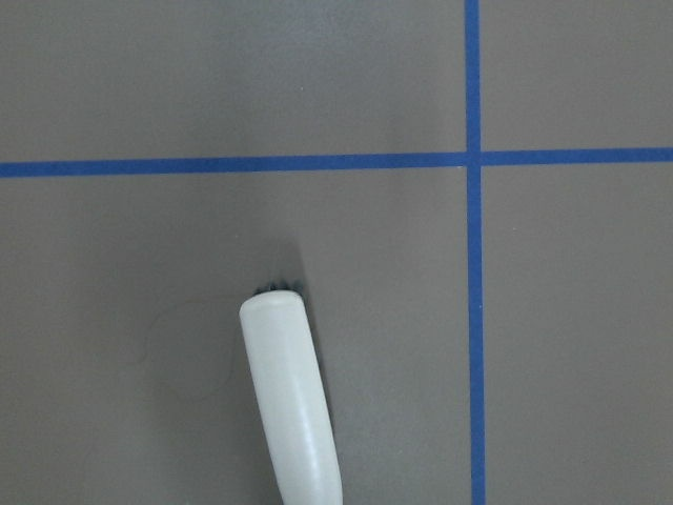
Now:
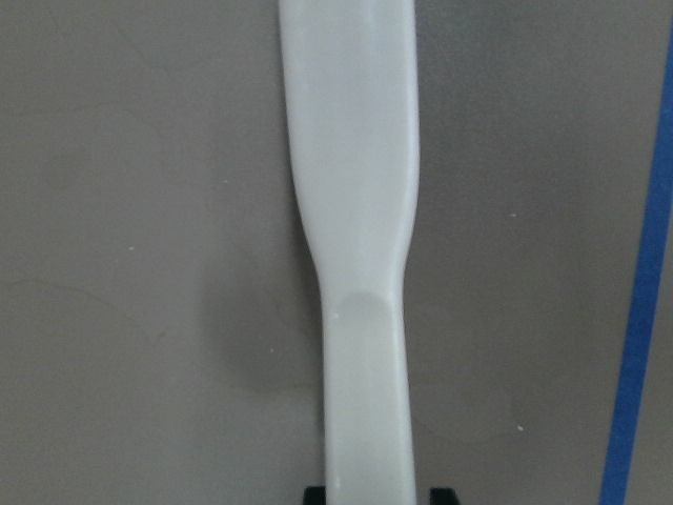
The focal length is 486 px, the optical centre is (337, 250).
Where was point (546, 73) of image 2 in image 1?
[404, 373]
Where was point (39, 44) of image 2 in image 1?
[112, 399]
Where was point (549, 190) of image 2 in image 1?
[416, 436]
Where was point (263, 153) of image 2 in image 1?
[254, 440]
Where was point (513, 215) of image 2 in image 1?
[399, 452]
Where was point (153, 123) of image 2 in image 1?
[187, 434]
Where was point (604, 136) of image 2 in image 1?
[441, 402]
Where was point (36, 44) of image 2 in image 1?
[110, 399]
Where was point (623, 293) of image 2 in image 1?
[465, 484]
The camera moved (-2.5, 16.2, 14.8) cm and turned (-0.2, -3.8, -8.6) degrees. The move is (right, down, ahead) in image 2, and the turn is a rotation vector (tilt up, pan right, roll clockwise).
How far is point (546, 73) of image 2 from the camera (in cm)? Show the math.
Match in image 1: (404, 373)
Lens distortion: small
Without the rotation = (404, 373) rotated by (0.2, 3.8, 8.6) degrees = (418, 384)
Shift in y = 384 − 73 = 311 px
Pixels from centre = 384 − 250 = 134 px
Depth = (focal length × move down − pixels from centre × move ahead) / shift = (486 × 16.2 − 134 × 14.8) / 311 = (7873.2 − 1983.2) / 311 = 5890 / 311 = 18.9 cm
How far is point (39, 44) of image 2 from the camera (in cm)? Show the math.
Match in image 1: (112, 399)
Lens distortion: small
Without the rotation = (112, 399) rotated by (0.2, 3.8, 8.6) degrees = (131, 361)
Shift in y = 361 − 44 = 317 px
Pixels from centre = 361 − 250 = 111 px
Depth = (focal length × move down − pixels from centre × move ahead) / shift = (486 × 16.2 − 111 × 14.8) / 317 = (7873.2 − 1642.8) / 317 = 6230.4 / 317 = 19.7 cm
